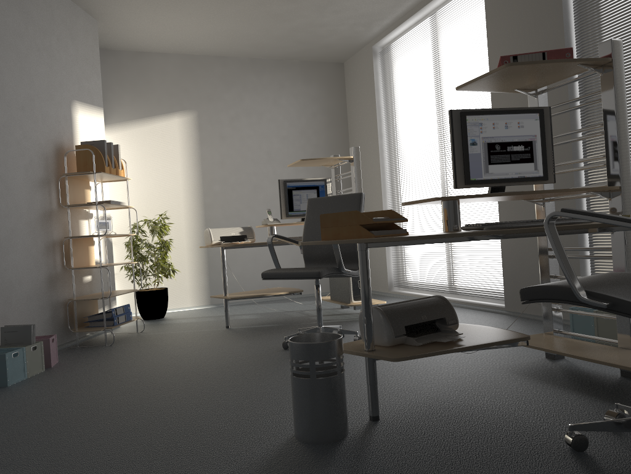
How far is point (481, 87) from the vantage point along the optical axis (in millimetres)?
2807

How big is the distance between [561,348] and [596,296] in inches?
44.7

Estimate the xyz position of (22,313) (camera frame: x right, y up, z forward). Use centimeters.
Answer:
(-209, -54, 391)

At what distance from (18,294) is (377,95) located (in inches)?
171

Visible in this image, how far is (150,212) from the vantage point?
624 centimetres

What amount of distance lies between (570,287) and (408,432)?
822 millimetres

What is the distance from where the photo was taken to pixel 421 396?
2468 millimetres

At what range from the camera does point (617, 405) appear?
1.96m

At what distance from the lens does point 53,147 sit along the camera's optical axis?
175 inches

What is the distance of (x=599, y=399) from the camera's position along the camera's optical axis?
2270mm

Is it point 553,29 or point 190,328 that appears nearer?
point 553,29

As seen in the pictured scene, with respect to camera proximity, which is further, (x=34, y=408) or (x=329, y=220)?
(x=34, y=408)

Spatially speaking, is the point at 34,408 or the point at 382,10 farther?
the point at 382,10

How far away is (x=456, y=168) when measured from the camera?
8.49ft

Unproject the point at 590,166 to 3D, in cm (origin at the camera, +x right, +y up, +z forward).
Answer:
(135, 35, 269)

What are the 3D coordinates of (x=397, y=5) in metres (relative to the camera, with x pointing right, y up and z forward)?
(0.82, 2.31, 5.44)

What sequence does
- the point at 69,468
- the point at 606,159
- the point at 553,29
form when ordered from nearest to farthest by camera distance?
the point at 69,468 → the point at 606,159 → the point at 553,29

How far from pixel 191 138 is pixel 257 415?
4664mm

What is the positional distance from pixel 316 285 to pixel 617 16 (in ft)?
8.58

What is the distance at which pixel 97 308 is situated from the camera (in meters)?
4.83

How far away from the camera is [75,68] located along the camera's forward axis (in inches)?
191

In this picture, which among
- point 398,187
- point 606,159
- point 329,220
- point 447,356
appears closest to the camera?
point 329,220

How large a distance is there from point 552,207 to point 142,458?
2355 millimetres
